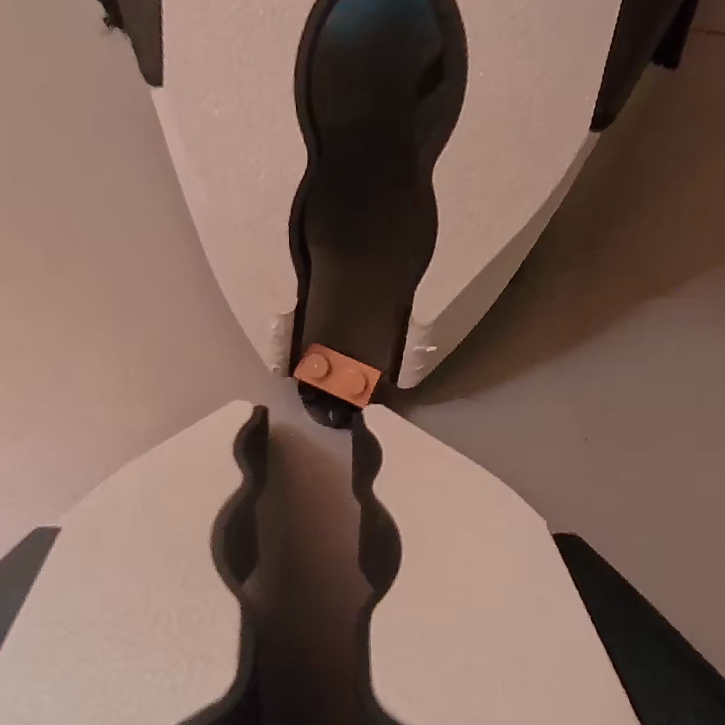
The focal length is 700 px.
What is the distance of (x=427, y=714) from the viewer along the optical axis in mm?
66

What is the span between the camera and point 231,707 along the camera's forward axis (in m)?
0.065

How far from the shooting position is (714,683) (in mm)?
72

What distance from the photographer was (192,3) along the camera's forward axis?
0.112m

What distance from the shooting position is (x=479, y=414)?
0.495 ft

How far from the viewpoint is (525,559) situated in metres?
0.089

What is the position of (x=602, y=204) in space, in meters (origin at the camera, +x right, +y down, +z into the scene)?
(0.054, -0.034, 0.172)

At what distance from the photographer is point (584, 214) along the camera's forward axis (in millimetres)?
171

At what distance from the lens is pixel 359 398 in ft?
0.456

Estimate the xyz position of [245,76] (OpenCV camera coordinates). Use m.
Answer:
(-0.019, -0.043, 0.115)

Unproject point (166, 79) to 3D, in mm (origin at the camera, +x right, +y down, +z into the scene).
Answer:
(-31, -43, 115)

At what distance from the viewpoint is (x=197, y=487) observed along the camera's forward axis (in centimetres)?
9.8
